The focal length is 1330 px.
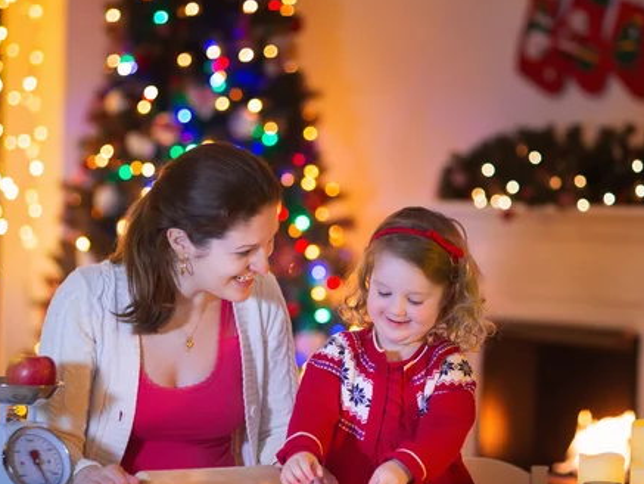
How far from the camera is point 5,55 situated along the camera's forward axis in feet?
19.3

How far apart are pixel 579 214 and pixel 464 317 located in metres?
2.51

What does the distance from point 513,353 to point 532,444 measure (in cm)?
38

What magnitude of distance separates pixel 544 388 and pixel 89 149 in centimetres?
204

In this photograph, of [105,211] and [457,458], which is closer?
[457,458]

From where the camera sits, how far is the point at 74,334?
2635 mm

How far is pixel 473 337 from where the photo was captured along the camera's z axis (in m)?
2.59

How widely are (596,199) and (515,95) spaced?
80cm

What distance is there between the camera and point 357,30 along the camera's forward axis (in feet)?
19.6

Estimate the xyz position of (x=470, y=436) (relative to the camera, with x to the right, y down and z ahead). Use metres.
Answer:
(0.60, 0.78, 5.39)

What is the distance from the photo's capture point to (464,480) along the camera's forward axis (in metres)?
2.55

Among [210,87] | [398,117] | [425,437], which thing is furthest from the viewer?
[398,117]

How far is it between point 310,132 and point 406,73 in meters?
0.93

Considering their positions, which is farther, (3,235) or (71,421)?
(3,235)

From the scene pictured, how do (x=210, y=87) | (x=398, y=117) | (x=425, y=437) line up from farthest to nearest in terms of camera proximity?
(x=398, y=117) > (x=210, y=87) > (x=425, y=437)

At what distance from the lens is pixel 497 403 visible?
17.9 feet

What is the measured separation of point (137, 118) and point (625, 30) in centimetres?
193

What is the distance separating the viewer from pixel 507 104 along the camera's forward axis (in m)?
5.58

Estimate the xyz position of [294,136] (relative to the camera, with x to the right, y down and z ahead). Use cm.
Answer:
(-11, -40, 511)

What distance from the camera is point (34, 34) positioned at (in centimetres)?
599

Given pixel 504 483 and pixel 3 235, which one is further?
pixel 3 235

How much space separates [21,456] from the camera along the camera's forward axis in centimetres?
222

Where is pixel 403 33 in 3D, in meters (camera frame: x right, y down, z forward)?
(0.36, -0.92, 5.90)
